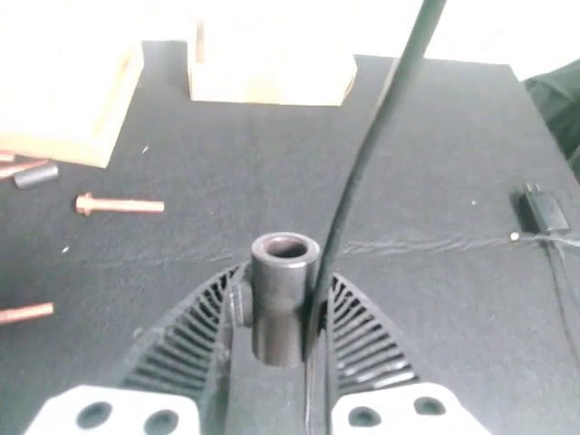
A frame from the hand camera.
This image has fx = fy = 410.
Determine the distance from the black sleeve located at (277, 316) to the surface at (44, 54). 495 millimetres.
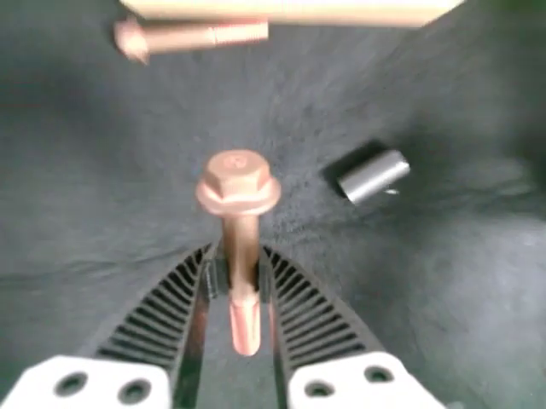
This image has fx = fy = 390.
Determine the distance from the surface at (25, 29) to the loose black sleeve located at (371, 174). 181 millimetres.
